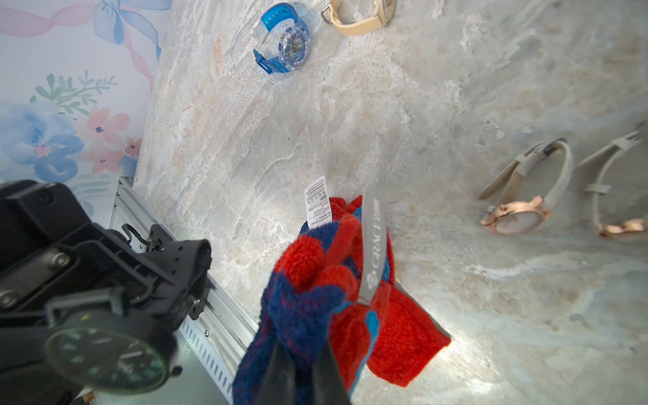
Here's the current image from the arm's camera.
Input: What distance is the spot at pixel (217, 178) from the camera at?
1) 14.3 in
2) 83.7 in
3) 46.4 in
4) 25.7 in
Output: 1
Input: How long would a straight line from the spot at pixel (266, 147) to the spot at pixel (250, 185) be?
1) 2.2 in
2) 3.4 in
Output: 1
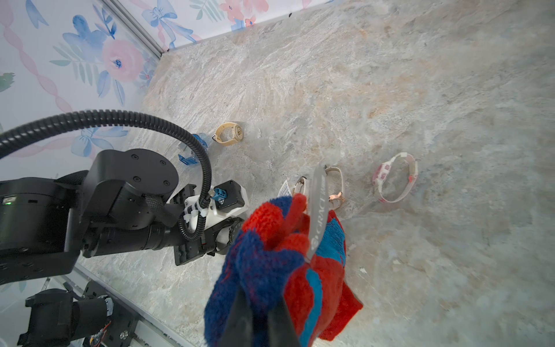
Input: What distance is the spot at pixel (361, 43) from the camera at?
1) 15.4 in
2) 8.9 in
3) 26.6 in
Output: 1
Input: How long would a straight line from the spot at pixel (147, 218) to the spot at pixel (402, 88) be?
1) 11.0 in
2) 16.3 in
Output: 2
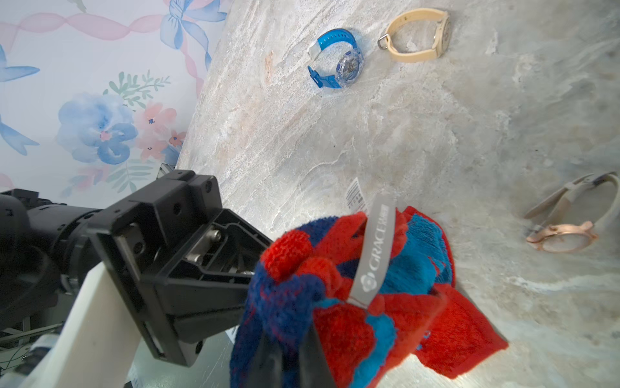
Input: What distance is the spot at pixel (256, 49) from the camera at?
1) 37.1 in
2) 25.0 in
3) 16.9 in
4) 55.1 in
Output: 3
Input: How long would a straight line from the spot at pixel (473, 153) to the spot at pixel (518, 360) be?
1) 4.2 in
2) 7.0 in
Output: 2
